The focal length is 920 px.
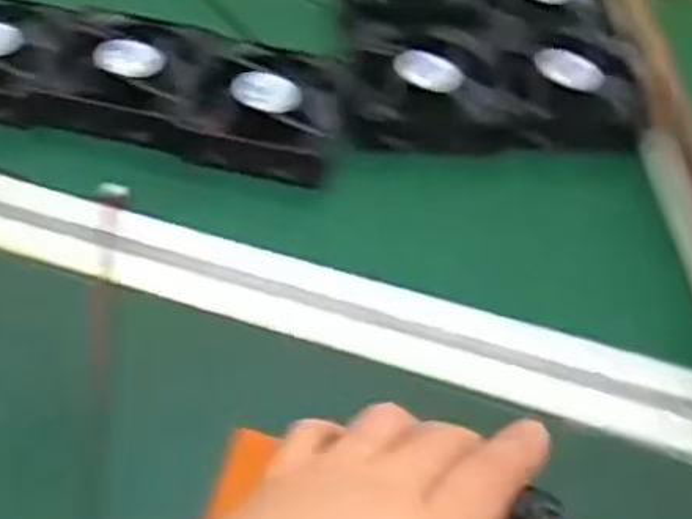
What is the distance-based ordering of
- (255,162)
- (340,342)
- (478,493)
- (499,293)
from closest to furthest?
1. (478,493)
2. (340,342)
3. (255,162)
4. (499,293)

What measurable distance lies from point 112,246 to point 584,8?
1.050 feet

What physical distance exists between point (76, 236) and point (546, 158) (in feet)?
0.834

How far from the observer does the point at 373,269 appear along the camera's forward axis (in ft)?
1.772

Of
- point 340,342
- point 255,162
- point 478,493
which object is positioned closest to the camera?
point 478,493

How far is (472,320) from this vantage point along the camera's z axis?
0.435 meters

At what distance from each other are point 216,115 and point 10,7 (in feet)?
0.476

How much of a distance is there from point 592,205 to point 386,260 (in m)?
0.117

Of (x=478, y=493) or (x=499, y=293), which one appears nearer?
(x=478, y=493)

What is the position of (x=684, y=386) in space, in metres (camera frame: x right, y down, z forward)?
(0.143, 0.053, 0.417)

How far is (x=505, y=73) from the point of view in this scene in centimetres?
51.6

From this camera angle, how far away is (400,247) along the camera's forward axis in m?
0.537

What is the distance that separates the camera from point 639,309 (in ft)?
1.549

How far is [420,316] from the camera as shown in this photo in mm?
434

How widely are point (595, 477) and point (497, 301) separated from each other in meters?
0.100

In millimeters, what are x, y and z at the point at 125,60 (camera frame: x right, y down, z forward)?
(-120, -108, 483)

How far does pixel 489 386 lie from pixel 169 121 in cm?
20.6

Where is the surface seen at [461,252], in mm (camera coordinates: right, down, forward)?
(64, -5, 526)

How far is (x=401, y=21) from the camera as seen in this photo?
536 millimetres

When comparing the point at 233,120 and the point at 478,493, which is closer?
the point at 478,493

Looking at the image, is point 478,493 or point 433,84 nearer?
point 478,493

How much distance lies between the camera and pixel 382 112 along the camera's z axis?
19.57 inches

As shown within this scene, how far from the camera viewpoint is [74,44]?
486mm
